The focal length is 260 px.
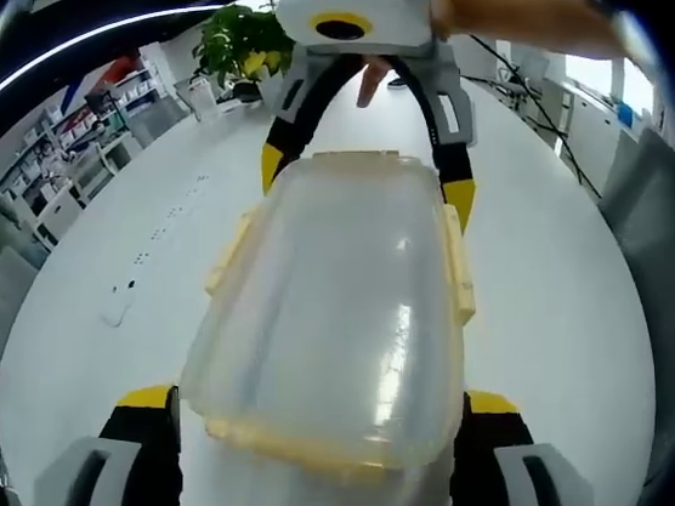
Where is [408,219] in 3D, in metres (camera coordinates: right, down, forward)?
(0.034, -0.016, 0.119)

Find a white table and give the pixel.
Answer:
(555,300)

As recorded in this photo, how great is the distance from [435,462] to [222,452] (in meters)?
0.130

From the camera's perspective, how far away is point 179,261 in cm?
23.7

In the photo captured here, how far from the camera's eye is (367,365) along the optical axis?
0.261 ft

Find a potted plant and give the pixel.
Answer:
(239, 45)

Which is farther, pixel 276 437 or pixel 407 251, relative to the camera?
pixel 407 251

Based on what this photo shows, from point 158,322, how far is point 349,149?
0.309m

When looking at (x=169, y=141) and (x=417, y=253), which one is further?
(x=169, y=141)

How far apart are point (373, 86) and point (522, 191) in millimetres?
205

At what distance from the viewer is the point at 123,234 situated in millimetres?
309

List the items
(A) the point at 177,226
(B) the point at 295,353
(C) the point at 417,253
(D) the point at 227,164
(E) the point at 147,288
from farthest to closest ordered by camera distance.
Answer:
(D) the point at 227,164, (A) the point at 177,226, (E) the point at 147,288, (C) the point at 417,253, (B) the point at 295,353

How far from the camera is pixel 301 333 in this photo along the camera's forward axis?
89 millimetres

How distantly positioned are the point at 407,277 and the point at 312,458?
7.5 centimetres

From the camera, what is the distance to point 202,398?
0.240 ft

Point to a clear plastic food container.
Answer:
(336,300)

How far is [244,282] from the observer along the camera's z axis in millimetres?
105

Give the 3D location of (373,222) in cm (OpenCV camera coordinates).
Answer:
(1.7, -1.4, 11.8)

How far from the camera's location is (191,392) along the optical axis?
75 mm

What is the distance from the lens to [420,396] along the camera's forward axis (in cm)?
7.1
